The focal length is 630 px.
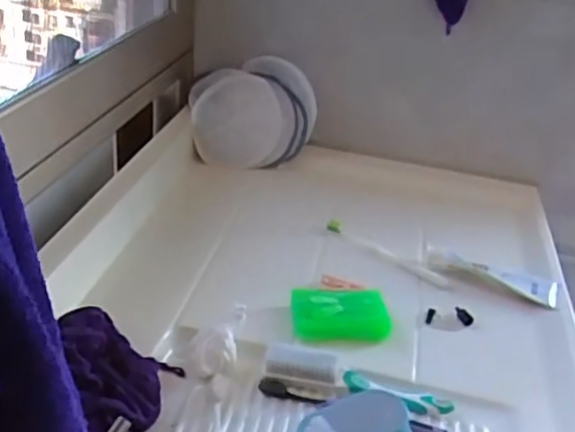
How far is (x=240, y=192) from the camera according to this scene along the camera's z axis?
99.9 centimetres

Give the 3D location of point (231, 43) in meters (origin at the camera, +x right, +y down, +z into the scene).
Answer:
(-0.115, -0.352, 1.278)

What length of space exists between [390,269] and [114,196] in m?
0.382

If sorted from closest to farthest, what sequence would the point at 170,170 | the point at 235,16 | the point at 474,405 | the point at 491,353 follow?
the point at 474,405, the point at 491,353, the point at 170,170, the point at 235,16

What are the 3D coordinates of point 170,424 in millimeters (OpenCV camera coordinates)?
(-115, 203, 614)

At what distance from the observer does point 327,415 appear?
1.830 feet

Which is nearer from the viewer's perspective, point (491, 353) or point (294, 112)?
point (491, 353)

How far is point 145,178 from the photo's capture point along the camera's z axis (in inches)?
35.23

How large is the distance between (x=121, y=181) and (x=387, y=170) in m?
0.444

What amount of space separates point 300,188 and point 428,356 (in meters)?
0.397

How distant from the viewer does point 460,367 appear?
692 mm

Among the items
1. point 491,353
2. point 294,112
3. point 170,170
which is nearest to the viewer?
point 491,353

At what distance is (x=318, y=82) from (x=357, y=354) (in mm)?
499

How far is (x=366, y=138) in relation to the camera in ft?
3.513

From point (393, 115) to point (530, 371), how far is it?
0.491 meters

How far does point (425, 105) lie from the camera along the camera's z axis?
1038 mm

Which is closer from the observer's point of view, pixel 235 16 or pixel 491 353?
pixel 491 353

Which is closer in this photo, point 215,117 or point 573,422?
point 573,422

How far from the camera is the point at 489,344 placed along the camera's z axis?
73.0cm

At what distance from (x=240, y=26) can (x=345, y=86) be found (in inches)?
12.15

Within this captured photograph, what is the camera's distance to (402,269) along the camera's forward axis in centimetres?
82.9

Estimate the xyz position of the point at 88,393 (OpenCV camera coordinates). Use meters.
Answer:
(-0.181, 0.162, 0.569)

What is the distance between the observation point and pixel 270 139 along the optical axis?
1043 mm
